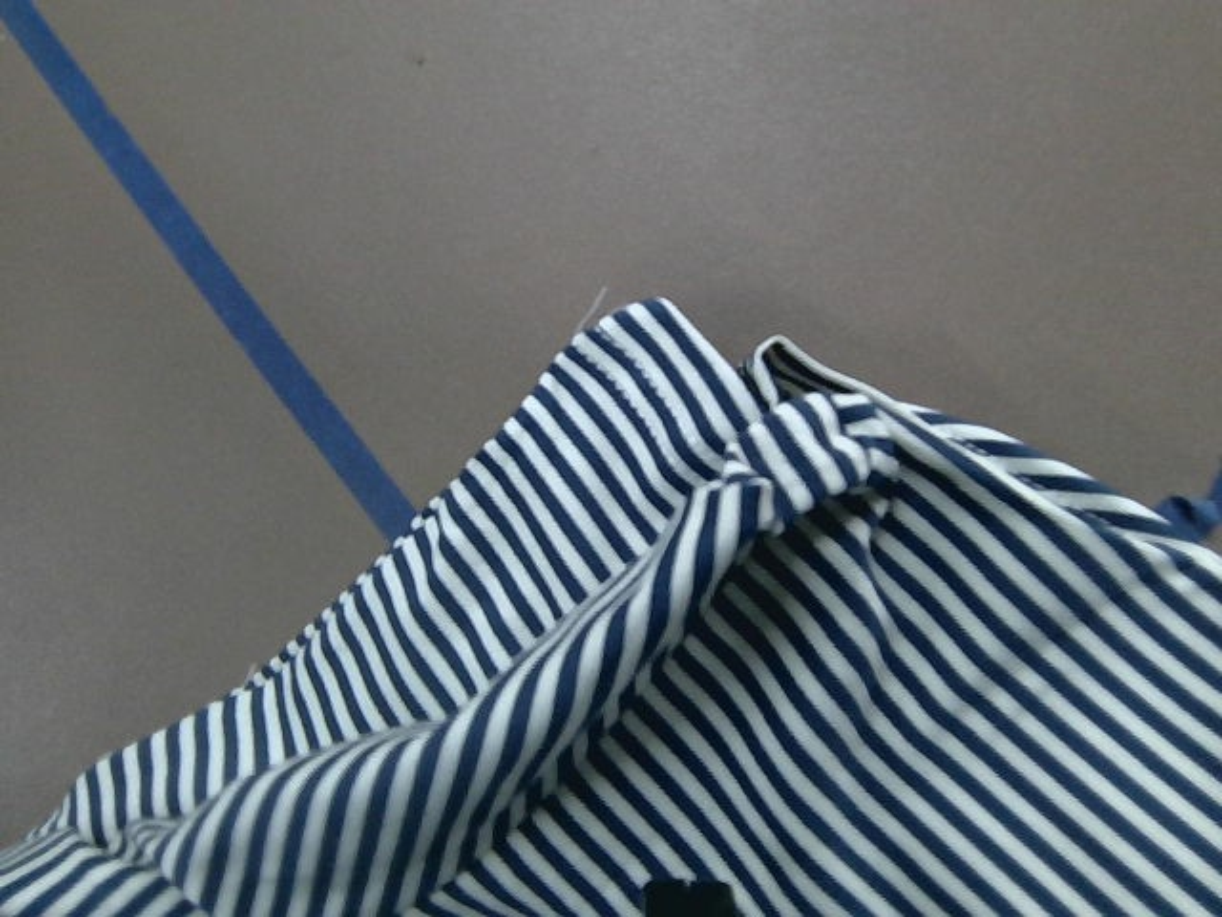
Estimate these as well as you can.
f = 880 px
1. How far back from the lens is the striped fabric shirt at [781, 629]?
16.7 centimetres.
